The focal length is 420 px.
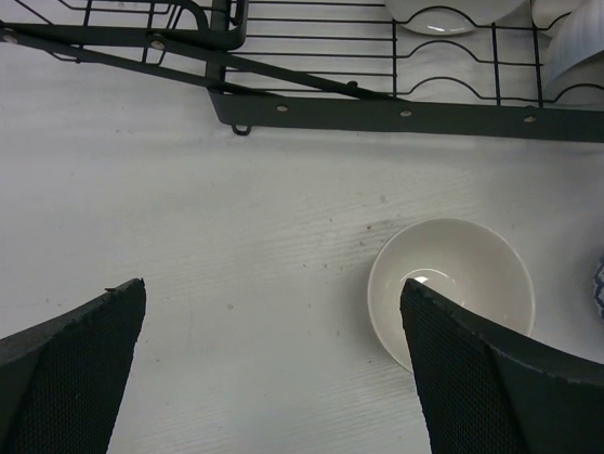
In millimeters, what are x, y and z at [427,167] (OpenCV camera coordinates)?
(110, -52, 377)

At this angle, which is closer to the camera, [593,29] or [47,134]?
[593,29]

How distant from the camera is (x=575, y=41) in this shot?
12.18 inches

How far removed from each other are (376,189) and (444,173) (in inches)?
2.47

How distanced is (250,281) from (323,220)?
0.080m

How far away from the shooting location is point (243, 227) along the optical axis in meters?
0.361

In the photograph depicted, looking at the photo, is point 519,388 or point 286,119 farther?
point 286,119

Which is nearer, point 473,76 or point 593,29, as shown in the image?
point 593,29

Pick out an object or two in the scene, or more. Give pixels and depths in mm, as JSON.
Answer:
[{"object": "bench", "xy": [209, 225], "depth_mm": 360}, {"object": "dish rack", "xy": [404, 115], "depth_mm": 335}]

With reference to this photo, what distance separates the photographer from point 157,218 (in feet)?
1.182

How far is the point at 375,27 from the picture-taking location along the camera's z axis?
1.301 feet

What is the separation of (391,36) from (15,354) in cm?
40.1

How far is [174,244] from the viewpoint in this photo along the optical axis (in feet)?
1.167

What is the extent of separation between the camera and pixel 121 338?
0.393 feet

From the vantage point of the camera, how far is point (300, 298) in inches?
13.71

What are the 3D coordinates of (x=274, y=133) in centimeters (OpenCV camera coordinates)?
(-2.5, -8.3, 38.0)

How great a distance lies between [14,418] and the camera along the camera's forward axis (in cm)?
7.3
